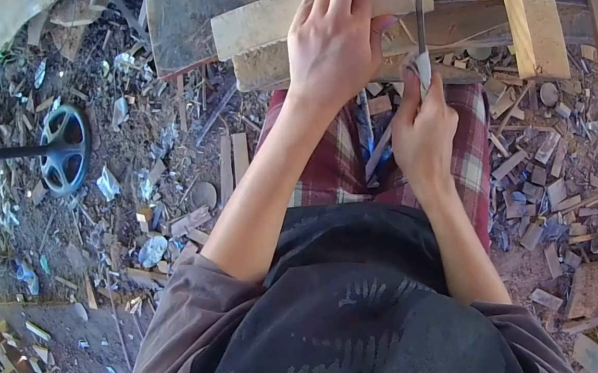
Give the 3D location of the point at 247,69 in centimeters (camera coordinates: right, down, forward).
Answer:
(-6.9, -15.2, 39.5)

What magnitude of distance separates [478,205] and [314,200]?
245mm

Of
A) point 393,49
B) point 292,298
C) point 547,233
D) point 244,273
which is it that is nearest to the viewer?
point 292,298

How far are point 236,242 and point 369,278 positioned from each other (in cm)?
13.1

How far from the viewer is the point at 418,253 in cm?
38.0

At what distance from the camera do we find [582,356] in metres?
0.863

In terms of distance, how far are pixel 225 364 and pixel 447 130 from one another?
292 millimetres

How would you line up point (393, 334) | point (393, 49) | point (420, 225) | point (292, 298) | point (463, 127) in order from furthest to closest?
point (463, 127) → point (420, 225) → point (393, 49) → point (292, 298) → point (393, 334)

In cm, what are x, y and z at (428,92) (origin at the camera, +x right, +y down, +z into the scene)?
(12.5, -9.7, 29.2)

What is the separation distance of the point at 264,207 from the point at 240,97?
81.6 cm

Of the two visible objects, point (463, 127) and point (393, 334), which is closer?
point (393, 334)

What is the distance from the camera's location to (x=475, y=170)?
43.2 centimetres

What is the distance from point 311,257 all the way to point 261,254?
2.70 inches

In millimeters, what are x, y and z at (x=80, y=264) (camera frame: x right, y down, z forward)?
(-1034, 321, 1207)

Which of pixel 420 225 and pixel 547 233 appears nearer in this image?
pixel 420 225

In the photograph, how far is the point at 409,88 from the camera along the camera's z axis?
0.977 feet

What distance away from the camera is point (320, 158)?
457mm

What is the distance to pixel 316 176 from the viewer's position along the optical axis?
44.3 centimetres

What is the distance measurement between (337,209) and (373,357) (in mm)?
225

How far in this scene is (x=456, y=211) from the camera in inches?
12.61

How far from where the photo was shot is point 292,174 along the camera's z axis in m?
0.305

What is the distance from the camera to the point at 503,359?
0.183 meters

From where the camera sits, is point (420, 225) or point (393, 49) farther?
point (420, 225)
